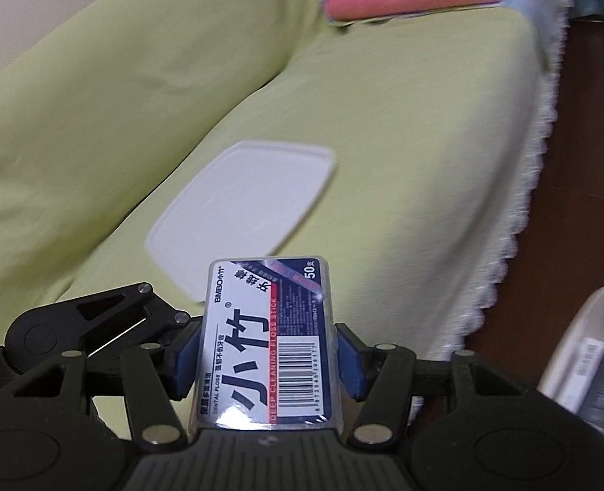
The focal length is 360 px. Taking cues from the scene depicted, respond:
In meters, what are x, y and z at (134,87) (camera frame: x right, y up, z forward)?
(-0.341, 0.330, 0.644)

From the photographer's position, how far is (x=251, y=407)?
0.095m

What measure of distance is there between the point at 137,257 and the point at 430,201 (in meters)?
0.469

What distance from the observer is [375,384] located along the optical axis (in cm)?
7.7

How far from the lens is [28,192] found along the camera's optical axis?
564mm

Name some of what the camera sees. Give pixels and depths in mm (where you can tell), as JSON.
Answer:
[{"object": "bin", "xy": [590, 314]}, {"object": "white lid", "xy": [245, 203], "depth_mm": 471}, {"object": "green sofa cover", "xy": [128, 101], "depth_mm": 644}, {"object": "clear dental floss box", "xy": [269, 345]}]

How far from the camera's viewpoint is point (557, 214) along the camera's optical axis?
65.4 centimetres

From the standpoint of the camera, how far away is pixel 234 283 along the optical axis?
0.392ft

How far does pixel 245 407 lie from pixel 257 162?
0.464 meters

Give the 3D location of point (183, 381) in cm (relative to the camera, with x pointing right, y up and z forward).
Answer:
(-3.2, -3.8, 9.2)

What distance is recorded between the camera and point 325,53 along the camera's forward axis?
795 mm

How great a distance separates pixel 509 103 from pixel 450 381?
543mm

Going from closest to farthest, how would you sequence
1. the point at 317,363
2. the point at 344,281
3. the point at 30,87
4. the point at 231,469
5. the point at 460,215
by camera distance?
the point at 231,469 < the point at 317,363 < the point at 344,281 < the point at 460,215 < the point at 30,87

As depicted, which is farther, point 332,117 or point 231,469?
point 332,117

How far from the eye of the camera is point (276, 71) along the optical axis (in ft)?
2.810

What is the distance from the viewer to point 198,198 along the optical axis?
55.5 cm

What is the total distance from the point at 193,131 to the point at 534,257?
768 millimetres

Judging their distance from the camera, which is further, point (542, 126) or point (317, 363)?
point (542, 126)
